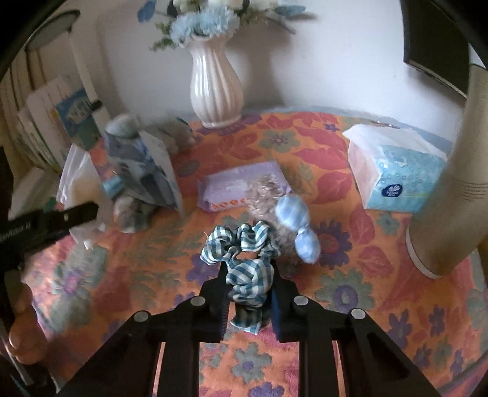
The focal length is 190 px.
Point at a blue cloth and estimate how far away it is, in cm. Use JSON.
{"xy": [292, 213], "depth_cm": 10.5}
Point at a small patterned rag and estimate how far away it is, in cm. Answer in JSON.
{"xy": [249, 276], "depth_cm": 9.2}
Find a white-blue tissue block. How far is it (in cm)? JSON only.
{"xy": [397, 168], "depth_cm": 11.1}
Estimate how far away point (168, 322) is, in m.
0.065
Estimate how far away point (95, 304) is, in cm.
12.5
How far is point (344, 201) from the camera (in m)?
0.166
